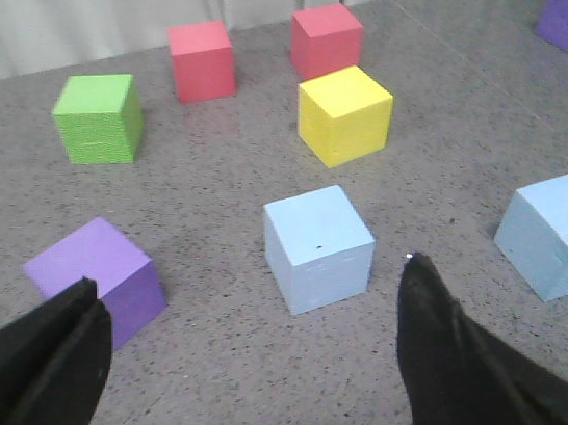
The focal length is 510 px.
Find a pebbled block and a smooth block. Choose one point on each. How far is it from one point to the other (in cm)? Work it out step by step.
Pebbled block: at (554, 232), depth ~ 33.5 cm
Smooth block: at (318, 247), depth ~ 33.3 cm
Offset across the image ~ 15.4 cm
Depth offset = 33.5 - 33.3 = 0.2 cm
Total distance = sqrt(offset across the image**2 + depth offset**2) = sqrt(15.4**2 + 0.2**2) = 15.4 cm
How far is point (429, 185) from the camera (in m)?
0.450
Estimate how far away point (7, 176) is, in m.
0.486
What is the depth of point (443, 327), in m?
0.095
